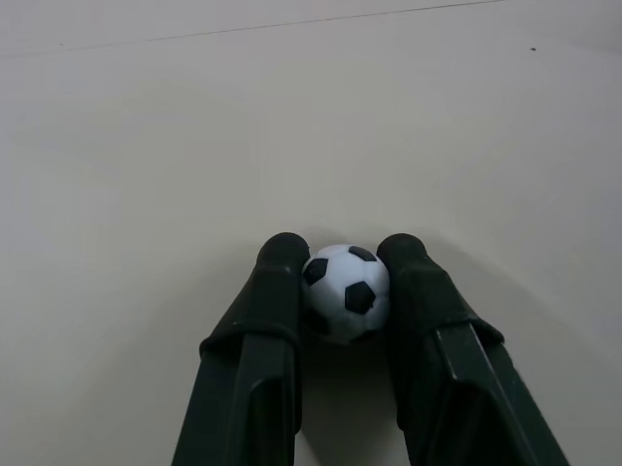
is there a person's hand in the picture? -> no, there isn't
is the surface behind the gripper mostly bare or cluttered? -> mostly bare
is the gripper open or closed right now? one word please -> closed
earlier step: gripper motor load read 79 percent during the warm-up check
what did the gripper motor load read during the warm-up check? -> 79 percent
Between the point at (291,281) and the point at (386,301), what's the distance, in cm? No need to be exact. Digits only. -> 2
